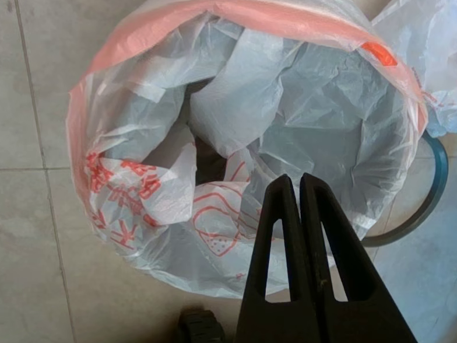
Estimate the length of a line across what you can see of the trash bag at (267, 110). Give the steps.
Physical size ≈ 22.7 cm
Endpoints: (83, 202), (389, 50)
Apparent size = √((389 - 83)² + (202 - 50)²) = 342 px
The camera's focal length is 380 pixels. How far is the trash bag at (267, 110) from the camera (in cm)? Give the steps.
Depth = focal length · physical size / apparent size = 380 · 22.7 / 342 = 25.2 cm
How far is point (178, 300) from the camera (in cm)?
68.6
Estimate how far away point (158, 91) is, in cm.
23.0
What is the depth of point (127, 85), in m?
0.223
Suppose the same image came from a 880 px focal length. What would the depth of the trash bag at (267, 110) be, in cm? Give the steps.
Depth = focal length · physical size / apparent size = 880 · 22.7 / 342 = 58.4 cm
